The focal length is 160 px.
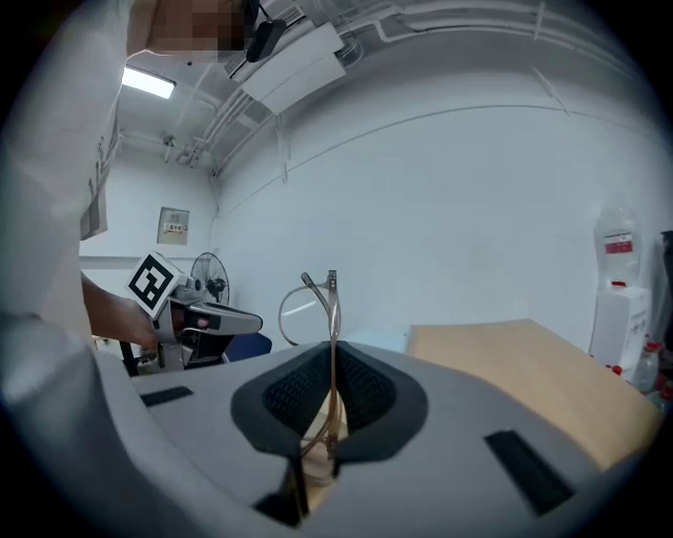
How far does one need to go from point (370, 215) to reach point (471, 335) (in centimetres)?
89.0

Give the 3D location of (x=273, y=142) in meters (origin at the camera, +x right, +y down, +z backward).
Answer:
(-0.801, -1.545, -1.626)

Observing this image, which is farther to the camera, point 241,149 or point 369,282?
point 241,149

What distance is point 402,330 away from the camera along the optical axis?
658mm

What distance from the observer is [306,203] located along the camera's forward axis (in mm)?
1307

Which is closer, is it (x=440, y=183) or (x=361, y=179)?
(x=440, y=183)

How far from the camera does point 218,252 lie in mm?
2262

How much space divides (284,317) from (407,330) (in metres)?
1.168

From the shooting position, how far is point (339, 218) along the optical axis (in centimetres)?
114.1

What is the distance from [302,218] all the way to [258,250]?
70.2 centimetres

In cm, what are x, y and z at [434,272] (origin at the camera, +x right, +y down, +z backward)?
(54.7, 4.5, -81.0)

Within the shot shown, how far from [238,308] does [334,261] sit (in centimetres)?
165.2

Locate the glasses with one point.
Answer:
[330,306]

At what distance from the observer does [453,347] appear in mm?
516

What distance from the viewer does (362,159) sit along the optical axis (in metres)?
1.047

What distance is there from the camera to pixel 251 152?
189.6 centimetres

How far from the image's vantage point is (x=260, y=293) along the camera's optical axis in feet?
5.329
